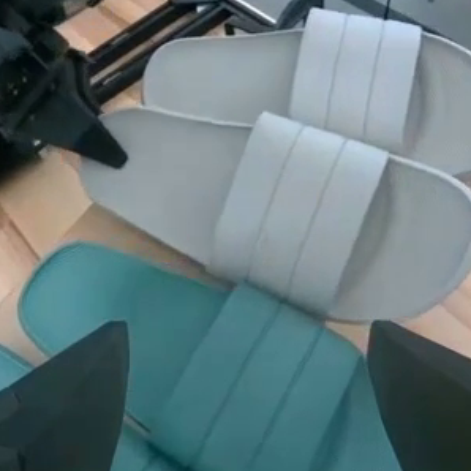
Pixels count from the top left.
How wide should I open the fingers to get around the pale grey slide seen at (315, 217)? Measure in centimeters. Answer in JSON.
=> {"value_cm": 9.3}
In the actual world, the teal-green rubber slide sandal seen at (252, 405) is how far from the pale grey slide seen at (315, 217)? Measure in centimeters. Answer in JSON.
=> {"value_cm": 10.4}
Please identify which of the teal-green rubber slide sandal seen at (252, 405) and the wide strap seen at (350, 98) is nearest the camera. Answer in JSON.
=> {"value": "teal-green rubber slide sandal"}
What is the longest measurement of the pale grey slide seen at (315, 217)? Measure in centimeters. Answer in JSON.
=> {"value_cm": 22.9}
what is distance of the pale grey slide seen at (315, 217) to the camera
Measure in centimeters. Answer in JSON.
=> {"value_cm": 27.8}
